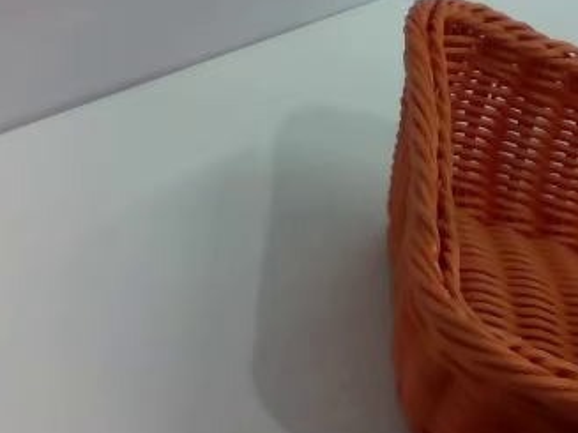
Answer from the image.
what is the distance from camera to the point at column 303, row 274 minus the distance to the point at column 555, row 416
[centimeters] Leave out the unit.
12.0

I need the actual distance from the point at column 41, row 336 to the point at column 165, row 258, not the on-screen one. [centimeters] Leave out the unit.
6.1

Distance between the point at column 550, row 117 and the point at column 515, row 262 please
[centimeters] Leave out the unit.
6.4

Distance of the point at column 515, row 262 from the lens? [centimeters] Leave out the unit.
45.4

